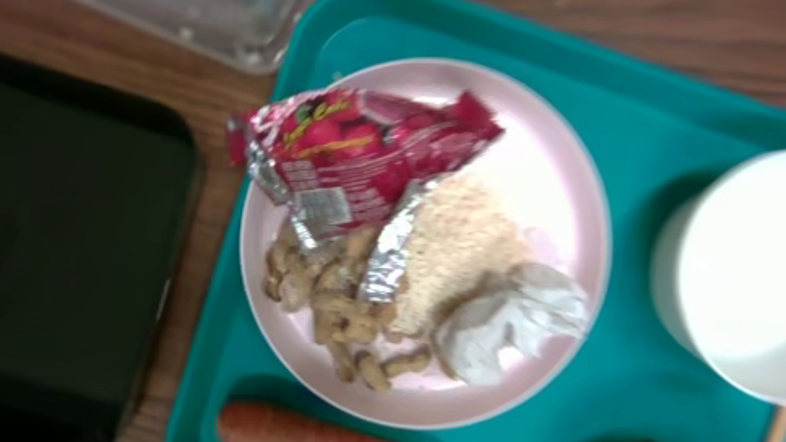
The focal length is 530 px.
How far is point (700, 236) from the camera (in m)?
0.285
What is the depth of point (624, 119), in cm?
28.6
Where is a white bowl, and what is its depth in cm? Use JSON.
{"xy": [768, 255], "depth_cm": 28.7}
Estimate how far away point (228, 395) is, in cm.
28.6
